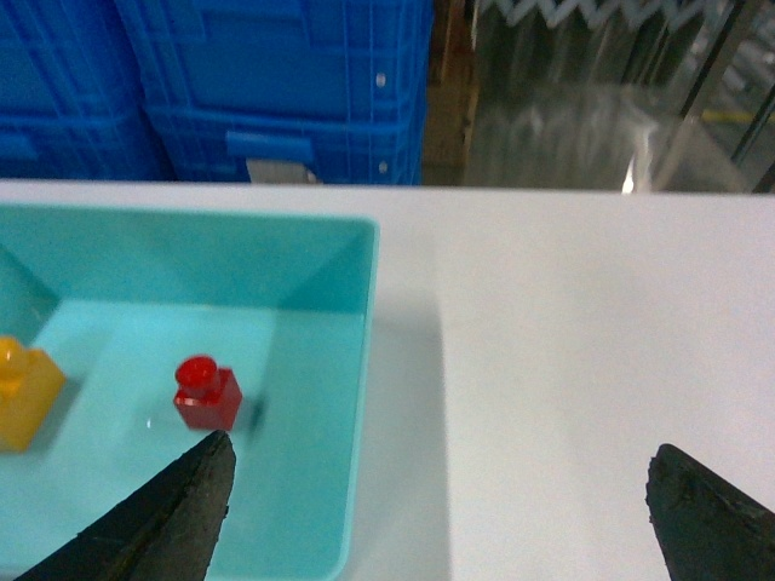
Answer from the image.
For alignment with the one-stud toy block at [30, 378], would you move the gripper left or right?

left

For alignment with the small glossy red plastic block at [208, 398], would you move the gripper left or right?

left

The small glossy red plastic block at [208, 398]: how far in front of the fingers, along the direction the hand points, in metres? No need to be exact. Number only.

0.16

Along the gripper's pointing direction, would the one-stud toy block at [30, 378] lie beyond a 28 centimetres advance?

No

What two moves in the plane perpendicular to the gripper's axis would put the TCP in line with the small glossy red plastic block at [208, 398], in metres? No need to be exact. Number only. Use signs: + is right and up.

(-0.13, -0.14)

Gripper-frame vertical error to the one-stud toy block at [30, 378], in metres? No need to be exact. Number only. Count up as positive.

-0.14

